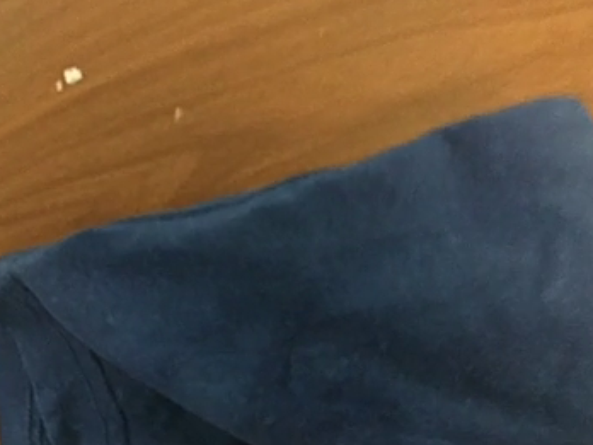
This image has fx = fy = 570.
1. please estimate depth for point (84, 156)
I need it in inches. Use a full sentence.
In this image, the depth of point (84, 156) is roughly 7.5 in.
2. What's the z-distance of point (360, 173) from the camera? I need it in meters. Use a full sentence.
The distance between the lens and point (360, 173) is 0.152 m.
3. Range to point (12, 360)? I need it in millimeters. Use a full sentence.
In this image, the depth of point (12, 360) is roughly 169 mm.
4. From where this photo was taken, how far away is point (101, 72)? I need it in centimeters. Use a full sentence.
Along the camera's viewing axis, point (101, 72) is 20.0 cm out.
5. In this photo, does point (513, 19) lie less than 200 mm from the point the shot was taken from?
Yes
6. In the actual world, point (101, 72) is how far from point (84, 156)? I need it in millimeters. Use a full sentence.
The straight-line distance between point (101, 72) and point (84, 156) is 34 mm.
